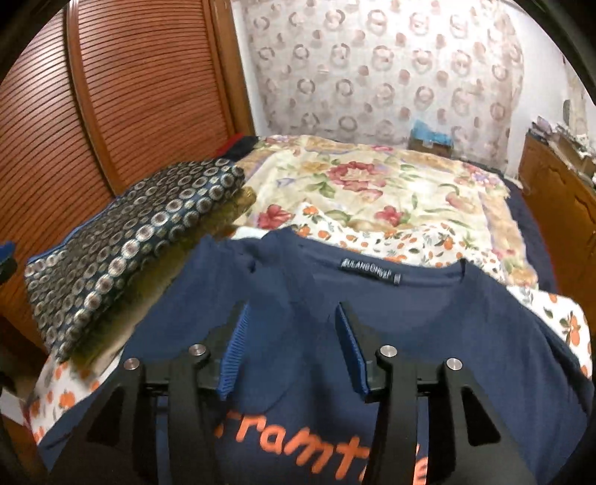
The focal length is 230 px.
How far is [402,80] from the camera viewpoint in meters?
1.232

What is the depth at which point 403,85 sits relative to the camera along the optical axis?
1.262 m

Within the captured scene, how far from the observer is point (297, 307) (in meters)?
0.189

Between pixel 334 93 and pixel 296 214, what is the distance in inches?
60.46

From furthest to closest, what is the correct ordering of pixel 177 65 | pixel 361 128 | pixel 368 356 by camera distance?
pixel 361 128 > pixel 177 65 > pixel 368 356

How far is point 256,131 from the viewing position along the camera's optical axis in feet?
6.907

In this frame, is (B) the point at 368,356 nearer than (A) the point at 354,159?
Yes

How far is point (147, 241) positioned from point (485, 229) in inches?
35.52

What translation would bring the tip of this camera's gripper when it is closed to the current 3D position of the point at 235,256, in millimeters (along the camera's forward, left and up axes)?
(79, 53, 28)

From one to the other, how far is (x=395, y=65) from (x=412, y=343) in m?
1.884

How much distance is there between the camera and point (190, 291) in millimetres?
179

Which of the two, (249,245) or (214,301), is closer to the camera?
(214,301)

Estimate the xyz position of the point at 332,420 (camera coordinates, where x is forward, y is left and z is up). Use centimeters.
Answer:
(12.1, -2.7, -11.6)

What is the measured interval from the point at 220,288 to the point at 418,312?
0.560 ft

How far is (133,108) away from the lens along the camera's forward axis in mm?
566

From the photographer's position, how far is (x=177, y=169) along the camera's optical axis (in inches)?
10.03

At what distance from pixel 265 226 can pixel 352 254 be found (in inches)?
19.99

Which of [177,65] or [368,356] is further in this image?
[177,65]

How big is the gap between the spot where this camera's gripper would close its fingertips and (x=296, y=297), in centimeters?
6.7

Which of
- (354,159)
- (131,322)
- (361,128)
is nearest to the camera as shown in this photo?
(131,322)

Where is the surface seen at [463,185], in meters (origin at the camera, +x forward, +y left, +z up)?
(0.777, -0.760, 0.274)

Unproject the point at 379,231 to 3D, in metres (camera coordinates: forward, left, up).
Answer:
(0.622, -0.250, 0.045)

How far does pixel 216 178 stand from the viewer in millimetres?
227

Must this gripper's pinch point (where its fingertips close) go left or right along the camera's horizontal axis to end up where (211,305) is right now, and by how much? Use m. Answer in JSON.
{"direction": "left", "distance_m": 0.069}

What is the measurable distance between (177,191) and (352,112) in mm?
1835

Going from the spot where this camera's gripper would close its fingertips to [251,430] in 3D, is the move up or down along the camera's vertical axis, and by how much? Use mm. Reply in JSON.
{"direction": "down", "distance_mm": 91}

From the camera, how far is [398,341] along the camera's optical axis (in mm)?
152
